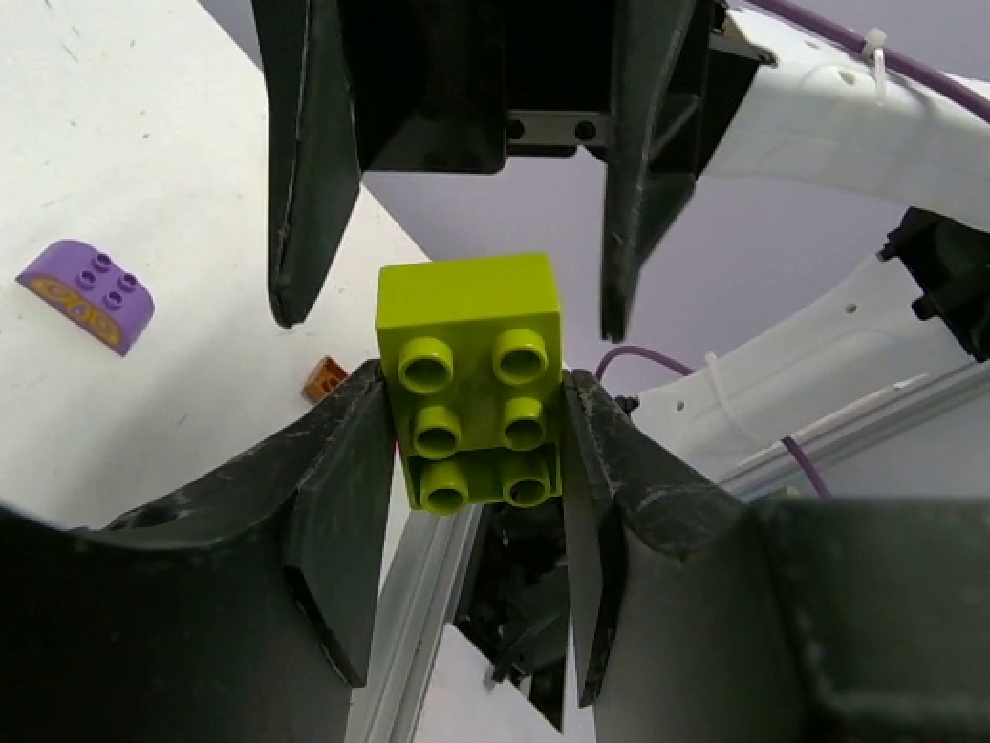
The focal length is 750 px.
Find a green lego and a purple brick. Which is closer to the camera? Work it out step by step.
Green lego: pixel (467, 329), depth ≈ 12.7 cm
Purple brick: pixel (71, 275), depth ≈ 37.4 cm
Depths: 12.7 < 37.4
Closer to the camera: green lego
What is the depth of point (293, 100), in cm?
15.3
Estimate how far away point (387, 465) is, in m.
0.131
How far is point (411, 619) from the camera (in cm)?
45.9
